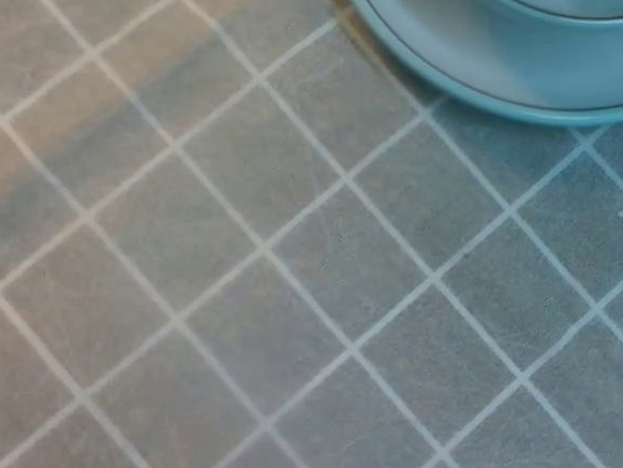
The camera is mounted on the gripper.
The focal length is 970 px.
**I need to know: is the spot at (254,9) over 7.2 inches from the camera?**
yes

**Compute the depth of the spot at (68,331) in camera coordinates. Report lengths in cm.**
35.5

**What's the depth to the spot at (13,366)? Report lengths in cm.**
35.4

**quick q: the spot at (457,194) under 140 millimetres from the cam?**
no

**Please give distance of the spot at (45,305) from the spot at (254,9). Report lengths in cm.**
13.0

